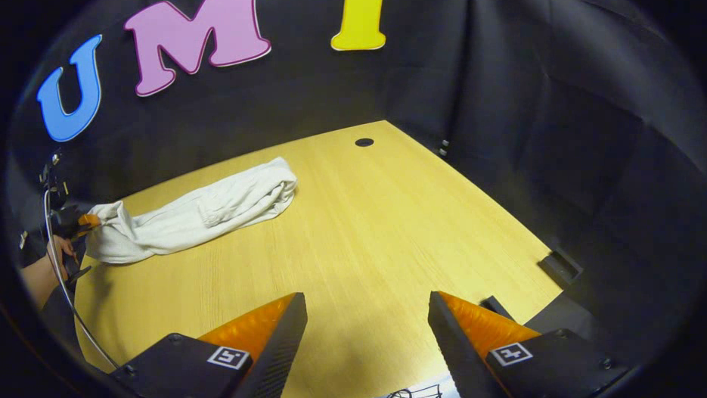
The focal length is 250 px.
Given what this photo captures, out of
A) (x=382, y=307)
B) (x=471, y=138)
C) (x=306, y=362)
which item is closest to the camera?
(x=306, y=362)

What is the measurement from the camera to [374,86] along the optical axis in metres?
0.672

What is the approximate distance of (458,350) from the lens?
3.23 inches

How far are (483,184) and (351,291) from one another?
2.150ft

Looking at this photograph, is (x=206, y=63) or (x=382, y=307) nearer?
(x=382, y=307)

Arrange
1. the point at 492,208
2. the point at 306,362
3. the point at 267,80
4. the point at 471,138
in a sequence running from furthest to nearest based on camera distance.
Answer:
the point at 471,138
the point at 267,80
the point at 492,208
the point at 306,362

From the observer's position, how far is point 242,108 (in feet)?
1.888

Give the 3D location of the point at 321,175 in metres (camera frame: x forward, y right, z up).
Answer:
(0.569, -0.076, 0.062)

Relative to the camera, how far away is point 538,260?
0.310 meters

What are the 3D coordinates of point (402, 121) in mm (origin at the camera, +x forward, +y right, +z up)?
(803, 172, 310)

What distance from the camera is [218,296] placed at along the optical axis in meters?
0.328

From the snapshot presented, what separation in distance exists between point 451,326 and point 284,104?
0.685m

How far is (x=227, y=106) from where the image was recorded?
0.550m

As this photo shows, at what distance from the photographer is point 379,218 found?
447mm

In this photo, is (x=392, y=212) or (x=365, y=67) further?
(x=365, y=67)

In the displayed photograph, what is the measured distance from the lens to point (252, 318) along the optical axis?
109 mm

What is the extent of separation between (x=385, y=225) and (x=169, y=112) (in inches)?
25.37

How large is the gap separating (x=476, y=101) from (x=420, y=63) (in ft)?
0.755

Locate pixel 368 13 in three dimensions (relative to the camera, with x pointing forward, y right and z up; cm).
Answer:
(46.6, 3.3, 56.2)

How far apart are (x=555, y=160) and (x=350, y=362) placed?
28.63 inches

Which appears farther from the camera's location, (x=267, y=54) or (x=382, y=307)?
(x=267, y=54)

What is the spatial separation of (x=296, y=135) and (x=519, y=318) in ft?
2.457

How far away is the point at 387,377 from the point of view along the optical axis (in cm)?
21.8
